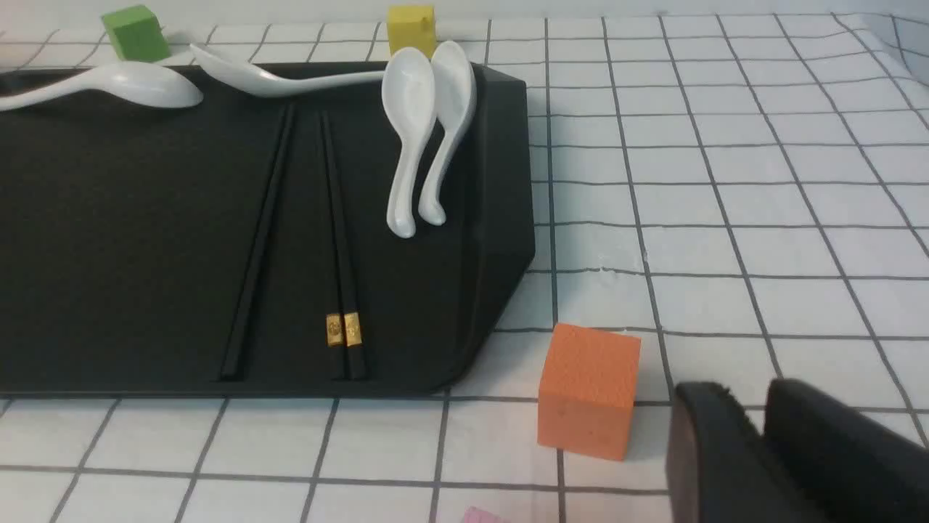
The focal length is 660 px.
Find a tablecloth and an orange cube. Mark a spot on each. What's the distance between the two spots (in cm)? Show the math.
Tablecloth: at (726, 181), depth ≈ 37.5 cm
Orange cube: at (588, 388), depth ≈ 23.6 cm
Offset across the image ≈ 13.8 cm
Depth offset = 37.5 - 23.6 = 13.9 cm
Distance = √(offset across the image² + depth offset²) = √(13.8² + 13.9²) = 19.6 cm
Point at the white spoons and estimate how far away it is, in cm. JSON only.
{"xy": [411, 130], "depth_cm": 39.1}
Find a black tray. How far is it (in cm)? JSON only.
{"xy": [108, 219], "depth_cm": 38.2}
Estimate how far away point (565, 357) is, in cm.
24.8
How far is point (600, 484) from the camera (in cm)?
24.6
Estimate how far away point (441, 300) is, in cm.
31.9
